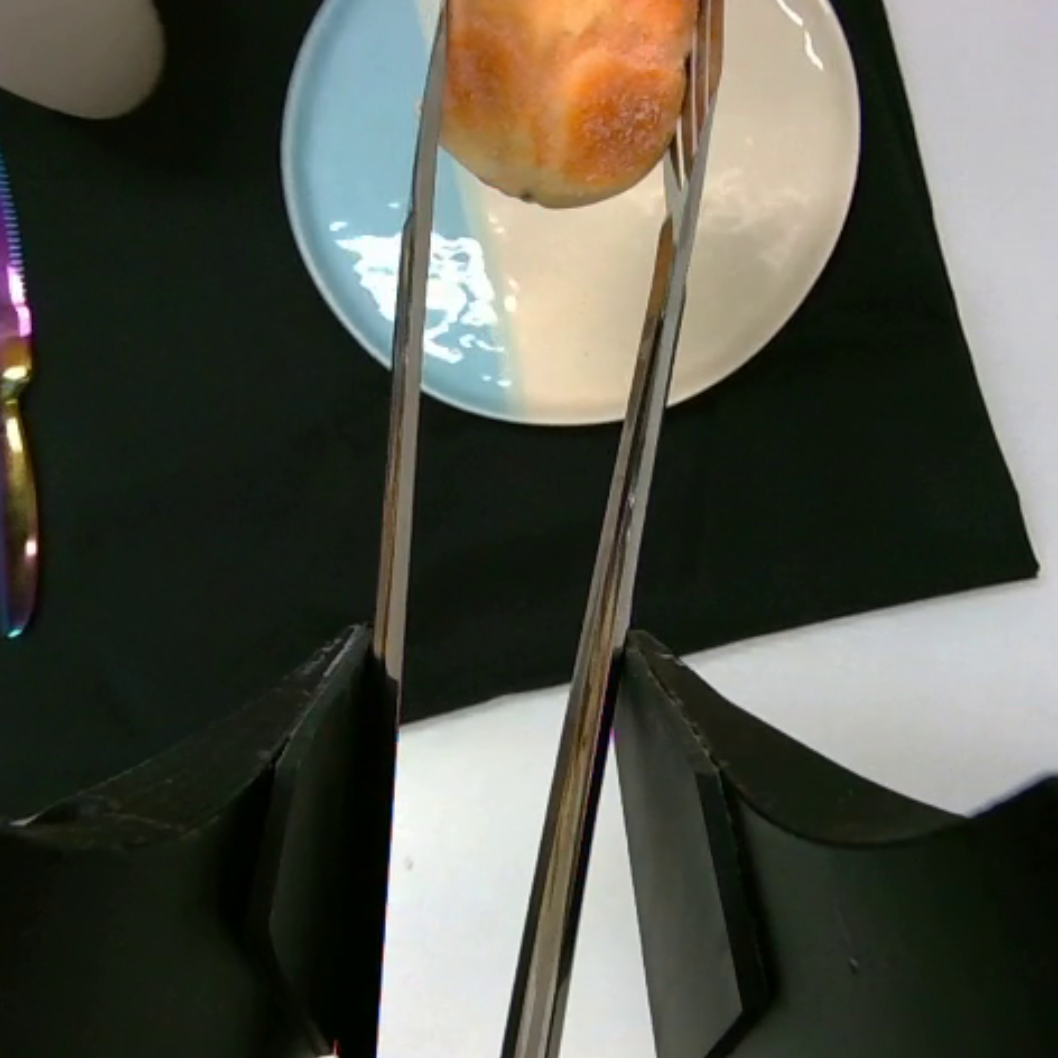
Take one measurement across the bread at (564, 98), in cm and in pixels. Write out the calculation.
Physical size ≈ 5.0 cm
Endpoints: (444, 98), (682, 98)
Size in pixels = 682 - 444 = 238 px
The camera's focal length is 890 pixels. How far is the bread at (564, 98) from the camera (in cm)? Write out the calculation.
Distance = focal length × physical size / size in pixels = 890 × 5.0 / 238 = 18.7 cm
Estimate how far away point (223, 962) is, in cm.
7.0
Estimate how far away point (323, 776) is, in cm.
10.4
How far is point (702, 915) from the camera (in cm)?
8.0
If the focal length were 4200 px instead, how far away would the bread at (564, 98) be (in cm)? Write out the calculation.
Distance = focal length × physical size / size in pixels = 4200 × 5.0 / 238 = 88.2 cm
